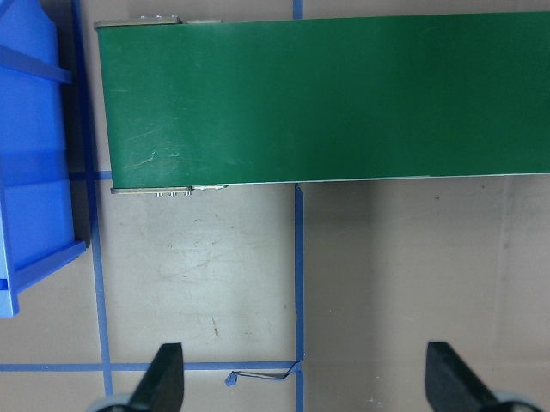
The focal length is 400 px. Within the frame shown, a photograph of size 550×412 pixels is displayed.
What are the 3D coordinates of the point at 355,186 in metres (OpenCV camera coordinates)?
(0.090, -0.024, 0.460)

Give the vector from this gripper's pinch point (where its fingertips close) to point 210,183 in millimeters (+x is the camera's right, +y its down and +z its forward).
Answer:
(-77, -81, 227)

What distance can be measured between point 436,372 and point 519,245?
16.06 inches

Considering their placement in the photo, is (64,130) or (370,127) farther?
(64,130)

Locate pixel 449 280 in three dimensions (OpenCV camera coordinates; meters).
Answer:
(0.207, 0.087, 0.477)

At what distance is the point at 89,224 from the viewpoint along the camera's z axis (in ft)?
1.53

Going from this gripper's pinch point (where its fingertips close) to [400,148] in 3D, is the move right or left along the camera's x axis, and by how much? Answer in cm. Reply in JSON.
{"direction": "right", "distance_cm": 10.7}

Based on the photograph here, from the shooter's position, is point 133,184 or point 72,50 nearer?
point 133,184

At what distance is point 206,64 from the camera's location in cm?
37.3

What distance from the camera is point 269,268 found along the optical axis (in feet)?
1.56

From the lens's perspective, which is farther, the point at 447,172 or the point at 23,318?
the point at 23,318

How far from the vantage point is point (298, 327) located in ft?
1.59

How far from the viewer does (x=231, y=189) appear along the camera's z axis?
46.0 cm

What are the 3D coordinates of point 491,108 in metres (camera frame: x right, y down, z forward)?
(0.204, -0.094, 0.379)

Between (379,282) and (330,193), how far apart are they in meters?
0.12

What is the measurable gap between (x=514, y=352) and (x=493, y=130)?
29.0 cm

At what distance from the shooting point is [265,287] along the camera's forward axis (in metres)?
0.48

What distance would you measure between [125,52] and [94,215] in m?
0.19

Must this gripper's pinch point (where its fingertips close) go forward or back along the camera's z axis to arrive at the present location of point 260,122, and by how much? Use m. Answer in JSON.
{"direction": "forward", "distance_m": 0.220}

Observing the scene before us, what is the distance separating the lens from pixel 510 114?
0.38 meters

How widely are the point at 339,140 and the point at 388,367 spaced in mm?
297

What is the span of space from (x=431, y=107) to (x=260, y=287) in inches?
10.71

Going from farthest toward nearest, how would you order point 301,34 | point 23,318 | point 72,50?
point 23,318
point 72,50
point 301,34

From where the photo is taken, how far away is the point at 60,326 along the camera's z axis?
1.592 feet

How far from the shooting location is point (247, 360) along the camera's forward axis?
49.3cm

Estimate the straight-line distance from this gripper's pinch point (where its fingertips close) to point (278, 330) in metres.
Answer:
0.34

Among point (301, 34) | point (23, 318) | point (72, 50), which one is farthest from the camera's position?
point (23, 318)
